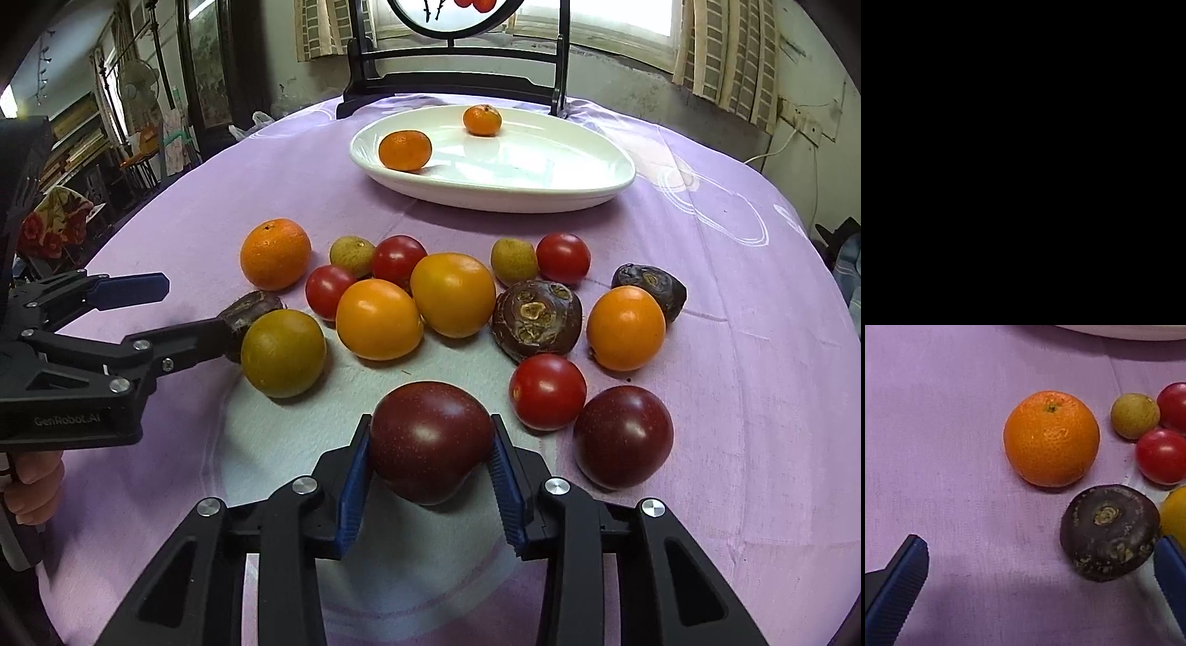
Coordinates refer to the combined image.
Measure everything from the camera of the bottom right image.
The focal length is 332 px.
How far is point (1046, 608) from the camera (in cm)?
12.7
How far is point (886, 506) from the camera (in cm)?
15.2
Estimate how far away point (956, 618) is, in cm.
12.3
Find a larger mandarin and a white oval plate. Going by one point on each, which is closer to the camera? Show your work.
Larger mandarin: pixel (1051, 438), depth ≈ 14.0 cm
White oval plate: pixel (1152, 326), depth ≈ 18.8 cm
Depths: 14.0 < 18.8
Answer: larger mandarin
